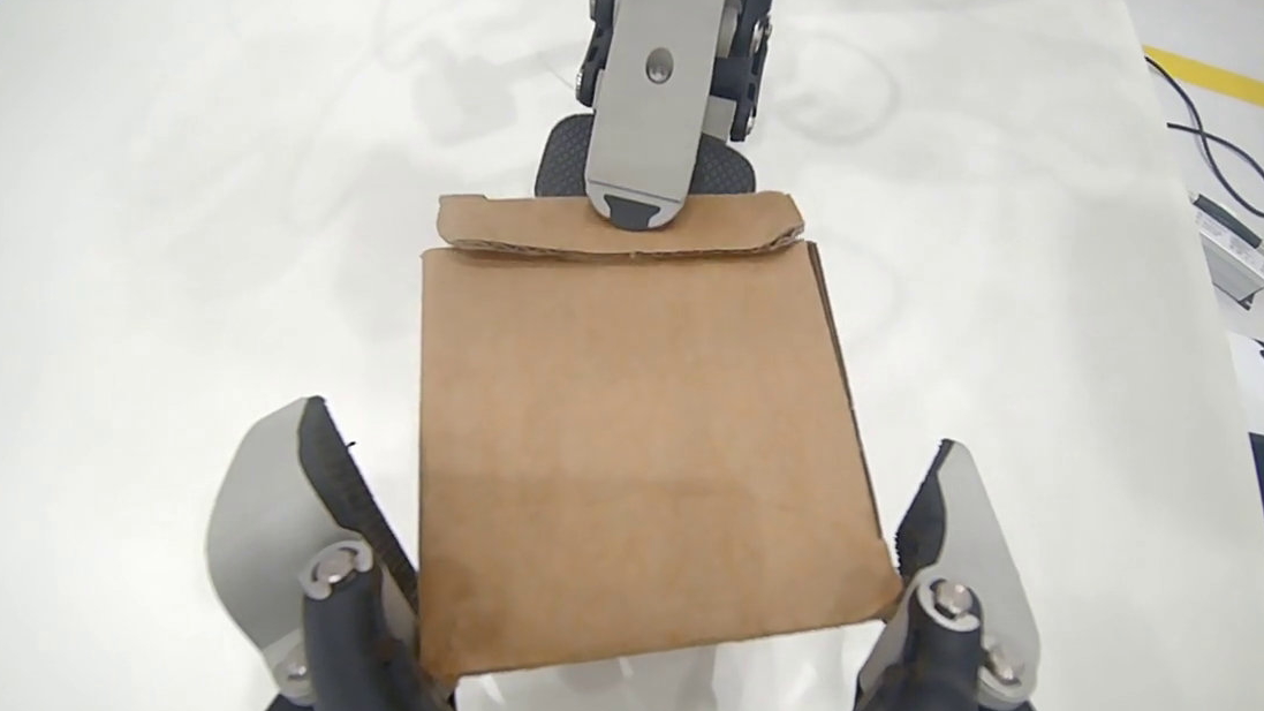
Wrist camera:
Q: The brown carton — how wide is it in reality? Measure in centimeters.
A: 8.2 centimetres.
Q: Say the depth of the brown carton. Measure in centimeters.
A: 9.9 centimetres.
